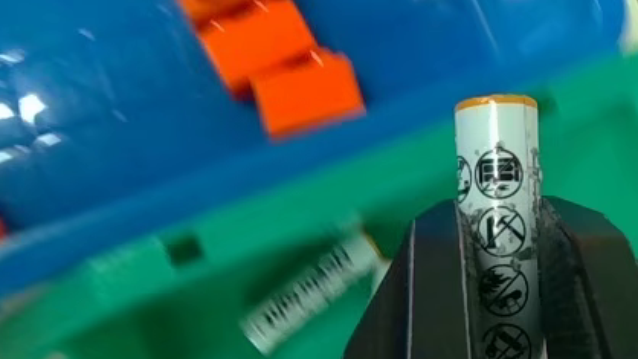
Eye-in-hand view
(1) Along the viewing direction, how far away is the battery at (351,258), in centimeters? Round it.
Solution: 19 centimeters.
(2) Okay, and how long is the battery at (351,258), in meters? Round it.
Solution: 0.05 meters.
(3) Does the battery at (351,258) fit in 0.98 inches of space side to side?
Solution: Yes.
